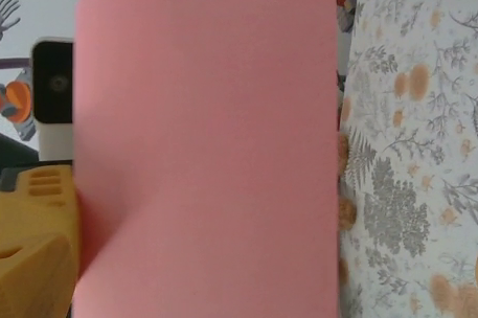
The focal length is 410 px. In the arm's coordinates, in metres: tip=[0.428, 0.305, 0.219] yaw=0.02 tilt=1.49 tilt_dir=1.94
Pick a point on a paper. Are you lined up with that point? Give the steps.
Paper: at (204, 120)
Where the gripper would land, going straight down: right of the picture
Offset right in the picture: about -0.008 m
Offset up in the picture: about 0.042 m
Picture right, in the arm's axes = (cos(yaw), sin(yaw)) = (cos(0.02), sin(0.02)) = (1.000, 0.020)
Picture up, in the arm's axes = (-sin(yaw), cos(yaw)) = (-0.020, 1.000)
Move = offset right * picture right + offset up * picture up = -0.008 * (1.000, 0.020) + 0.042 * (-0.020, 1.000) = (-0.009, 0.042) m
Goal = tip + move = (0.428, 0.305) + (-0.009, 0.042) = (0.419, 0.347) m
Length of the move = sqrt((-0.009)^2 + 0.042^2) = 0.043 m
Lined up (within 0.02 m)? 0.043 >= 0.02, so no
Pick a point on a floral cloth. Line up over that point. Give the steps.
Floral cloth: at (476, 105)
Where the gripper would land, going straight down: right of the picture
Offset right in the picture: about -0.116 m
Offset up in the picture: about 0.191 m
Picture right, in the arm's axes = (cos(yaw), sin(yaw)) = (cos(0.02), sin(0.02)) = (1.000, 0.020)
Picture up, in the arm's axes = (-sin(yaw), cos(yaw)) = (-0.020, 1.000)
Move = offset right * picture right + offset up * picture up = -0.116 * (1.000, 0.020) + 0.191 * (-0.020, 1.000) = (-0.120, 0.189) m
Goal = tip + move = (0.428, 0.305) + (-0.120, 0.189) = (0.308, 0.494) m
Length of the move = sqrt((-0.120)^2 + 0.189^2) = 0.224 m
Lined up before the move (within 0.02 m)? 0.224 >= 0.02, so no
